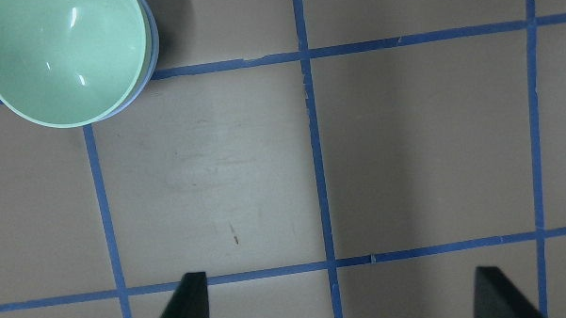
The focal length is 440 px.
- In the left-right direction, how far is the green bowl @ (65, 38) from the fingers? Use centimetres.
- left by 25 centimetres
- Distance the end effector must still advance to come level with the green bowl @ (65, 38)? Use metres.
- 0.29 metres
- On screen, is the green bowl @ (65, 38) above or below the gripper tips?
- above
